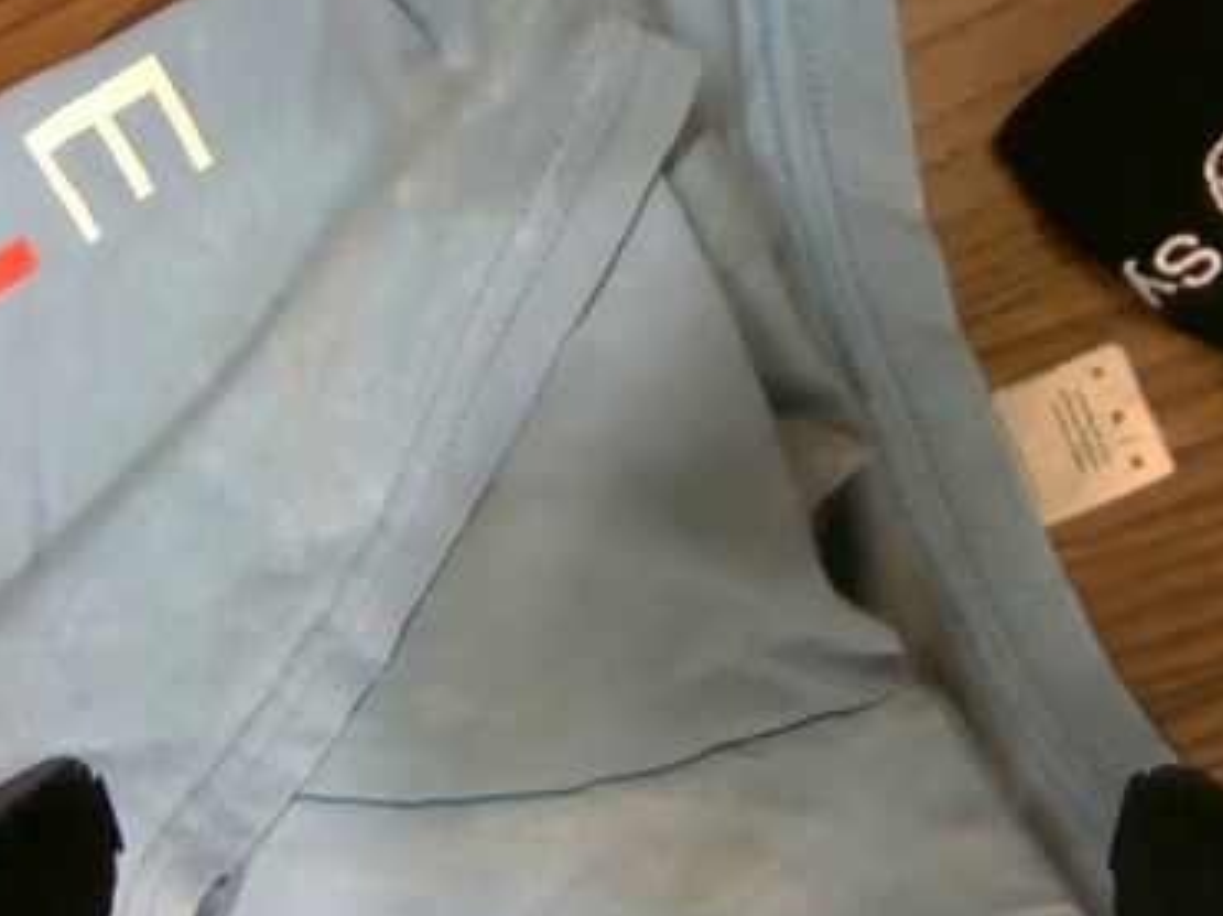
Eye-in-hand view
For the small white tag, the width is 0.024 m.
The small white tag lies at roughly 0.192 m from the camera.
